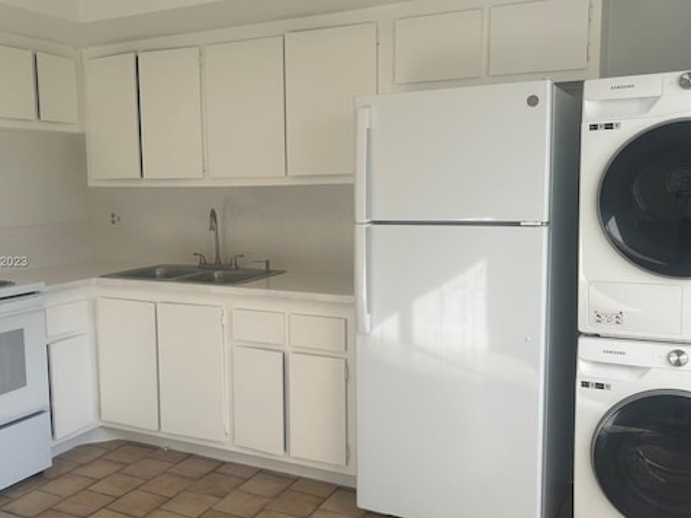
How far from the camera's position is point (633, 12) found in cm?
300

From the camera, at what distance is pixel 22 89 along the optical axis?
3.44 m

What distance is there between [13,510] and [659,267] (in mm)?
2735

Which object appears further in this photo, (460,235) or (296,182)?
(296,182)

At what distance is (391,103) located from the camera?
2.57 m

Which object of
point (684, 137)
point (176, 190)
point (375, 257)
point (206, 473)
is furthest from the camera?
point (176, 190)

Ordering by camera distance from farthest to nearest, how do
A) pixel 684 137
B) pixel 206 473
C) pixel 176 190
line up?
pixel 176 190 > pixel 206 473 > pixel 684 137

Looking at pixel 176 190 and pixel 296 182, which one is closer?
pixel 296 182

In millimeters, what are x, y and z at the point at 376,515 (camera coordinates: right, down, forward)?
(129, 1073, 2854)

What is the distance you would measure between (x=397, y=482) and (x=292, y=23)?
6.98ft

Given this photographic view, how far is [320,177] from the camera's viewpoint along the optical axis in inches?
127

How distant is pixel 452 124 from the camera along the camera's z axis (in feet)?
8.12

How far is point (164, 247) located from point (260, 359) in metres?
1.30

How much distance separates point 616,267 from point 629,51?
1.21 m

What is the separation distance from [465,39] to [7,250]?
8.91 ft

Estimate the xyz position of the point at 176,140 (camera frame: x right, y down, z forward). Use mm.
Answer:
(-895, -629, 3563)

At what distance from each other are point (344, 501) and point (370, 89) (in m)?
1.84

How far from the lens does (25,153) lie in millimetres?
3888

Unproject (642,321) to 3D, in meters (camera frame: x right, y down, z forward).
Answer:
(0.97, 0.20, 2.29)

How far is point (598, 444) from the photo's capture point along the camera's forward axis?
2355 millimetres

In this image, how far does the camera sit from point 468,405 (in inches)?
99.9

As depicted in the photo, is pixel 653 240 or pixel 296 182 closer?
pixel 653 240

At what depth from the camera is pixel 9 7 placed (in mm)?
2971
